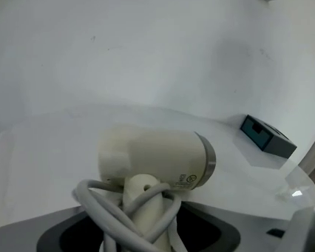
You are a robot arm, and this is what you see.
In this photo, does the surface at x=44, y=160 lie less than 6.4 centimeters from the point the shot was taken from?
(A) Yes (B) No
B
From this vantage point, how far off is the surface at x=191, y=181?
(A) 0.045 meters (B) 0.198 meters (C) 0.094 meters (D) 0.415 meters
C
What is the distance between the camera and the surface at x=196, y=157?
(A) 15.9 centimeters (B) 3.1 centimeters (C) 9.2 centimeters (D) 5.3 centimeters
C
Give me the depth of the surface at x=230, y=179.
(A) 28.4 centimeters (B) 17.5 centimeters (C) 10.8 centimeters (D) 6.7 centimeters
B
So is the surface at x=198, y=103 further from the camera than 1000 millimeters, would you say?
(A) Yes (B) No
B
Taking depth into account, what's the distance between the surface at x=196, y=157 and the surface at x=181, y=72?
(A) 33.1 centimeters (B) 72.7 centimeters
A
